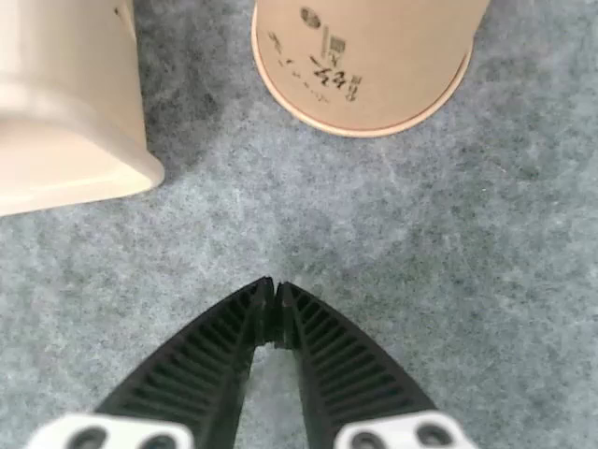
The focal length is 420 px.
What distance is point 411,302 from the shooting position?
0.525 feet

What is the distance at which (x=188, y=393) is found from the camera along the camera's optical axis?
88 millimetres

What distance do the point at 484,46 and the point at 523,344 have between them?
0.117 metres

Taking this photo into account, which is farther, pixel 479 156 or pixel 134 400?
pixel 479 156

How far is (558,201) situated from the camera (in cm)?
16.2

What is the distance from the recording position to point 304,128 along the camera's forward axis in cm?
16.9

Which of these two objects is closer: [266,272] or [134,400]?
[134,400]

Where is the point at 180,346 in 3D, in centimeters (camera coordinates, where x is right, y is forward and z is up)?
(-3.0, 9.9, -2.8)

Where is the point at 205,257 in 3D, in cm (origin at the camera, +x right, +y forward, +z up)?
(-4.0, 16.5, -1.3)

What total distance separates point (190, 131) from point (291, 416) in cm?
11.7

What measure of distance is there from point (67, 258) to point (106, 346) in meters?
0.038

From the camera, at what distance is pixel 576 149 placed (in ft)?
0.537

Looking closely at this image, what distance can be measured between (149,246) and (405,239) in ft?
0.327

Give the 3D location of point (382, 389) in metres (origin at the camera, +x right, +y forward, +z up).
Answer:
(0.016, 0.092, -0.036)

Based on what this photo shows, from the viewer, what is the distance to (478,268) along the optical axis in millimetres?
160

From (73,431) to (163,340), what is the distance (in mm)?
90

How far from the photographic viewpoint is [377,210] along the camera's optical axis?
164mm

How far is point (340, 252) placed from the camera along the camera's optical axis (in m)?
0.163

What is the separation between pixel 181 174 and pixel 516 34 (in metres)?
0.145

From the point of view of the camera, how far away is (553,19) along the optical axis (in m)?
0.169

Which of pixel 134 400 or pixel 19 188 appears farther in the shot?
pixel 19 188
